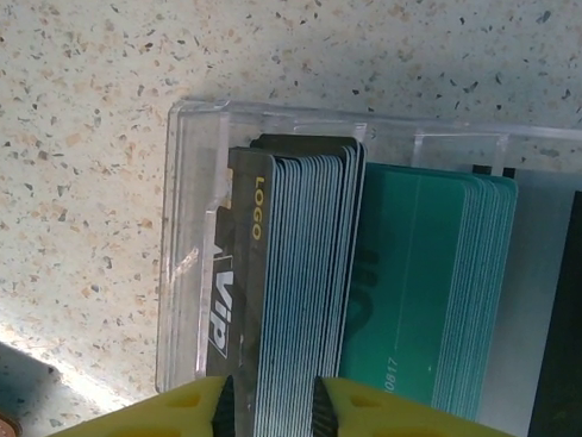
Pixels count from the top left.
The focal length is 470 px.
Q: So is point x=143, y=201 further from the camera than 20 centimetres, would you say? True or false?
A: False.
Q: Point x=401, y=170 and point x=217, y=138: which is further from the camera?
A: point x=217, y=138
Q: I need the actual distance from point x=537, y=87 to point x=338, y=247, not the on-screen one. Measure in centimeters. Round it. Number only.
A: 11
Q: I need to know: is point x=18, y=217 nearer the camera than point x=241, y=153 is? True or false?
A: False.
